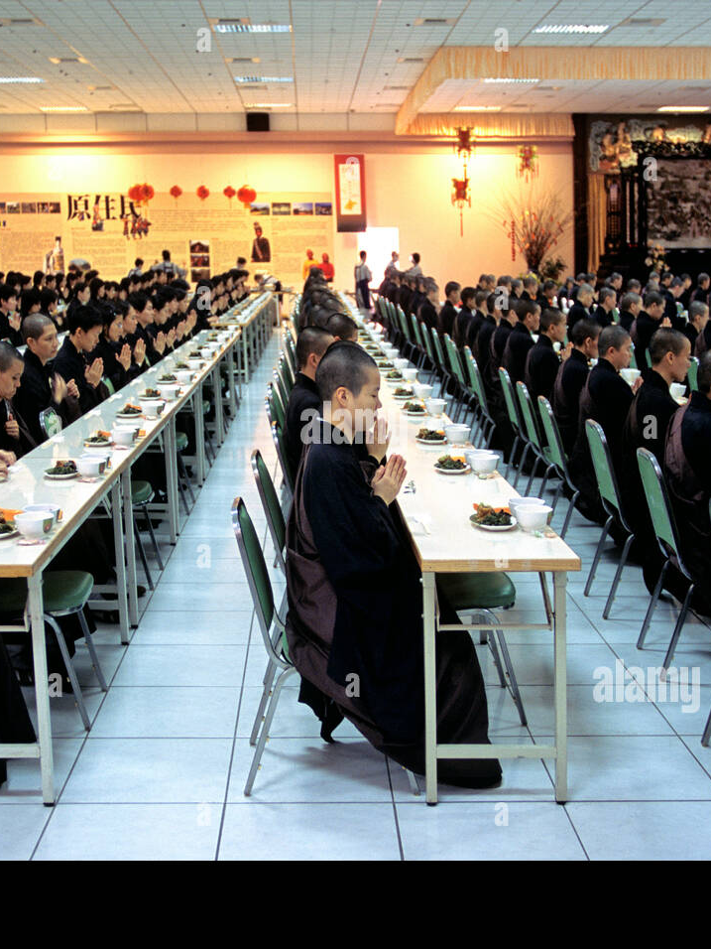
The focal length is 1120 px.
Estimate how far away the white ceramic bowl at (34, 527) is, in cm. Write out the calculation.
Opposite edges: (14, 523), (53, 523)
Actual size: about 12.4 cm
Apparent size = 53 - 14 = 39 px
Distance = focal length * actual size / apparent size = 1120 * 12.4 / 39 = 356.1 cm
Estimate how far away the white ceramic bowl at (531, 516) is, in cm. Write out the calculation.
Opposite edges: (514, 513), (551, 513)
Actual size: about 12.2 cm
Apparent size = 551 - 514 = 37 px
Distance = focal length * actual size / apparent size = 1120 * 12.2 / 37 = 369.3 cm
